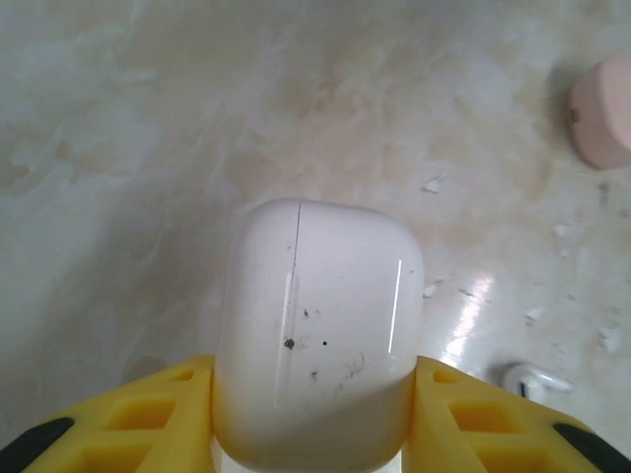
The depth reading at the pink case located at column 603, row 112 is 19.2 cm.
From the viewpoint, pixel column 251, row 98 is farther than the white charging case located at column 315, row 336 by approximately 10.9 cm.
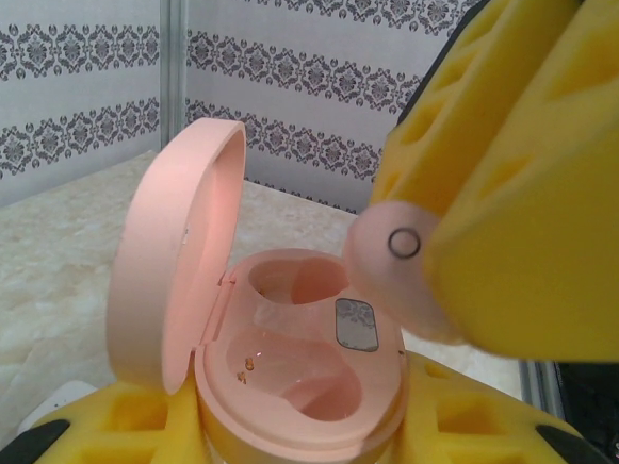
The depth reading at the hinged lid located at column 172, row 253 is 5.1 cm.
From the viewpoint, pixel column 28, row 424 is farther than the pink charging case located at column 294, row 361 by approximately 23.9 cm.
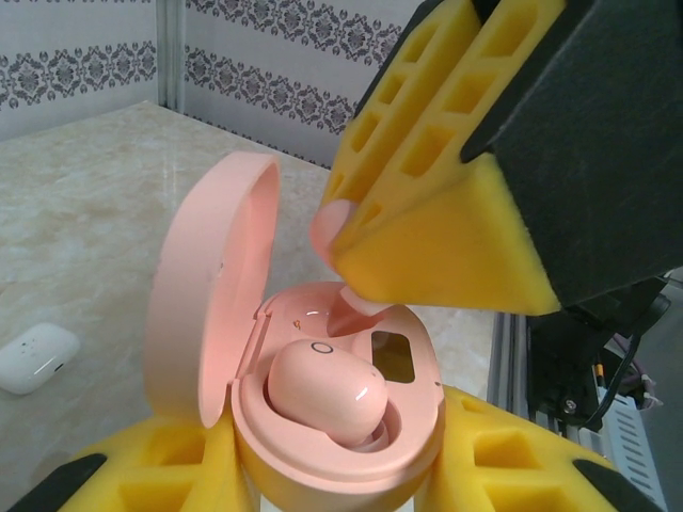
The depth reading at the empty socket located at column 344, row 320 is 9.6 cm.
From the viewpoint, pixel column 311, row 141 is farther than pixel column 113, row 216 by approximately 30.7 cm.
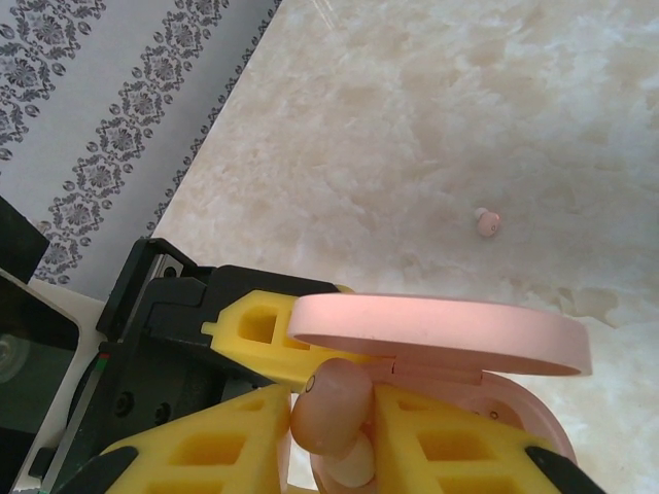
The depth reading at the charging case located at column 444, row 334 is 6.4 cm.
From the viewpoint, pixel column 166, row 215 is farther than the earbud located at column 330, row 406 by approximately 49.0 cm.
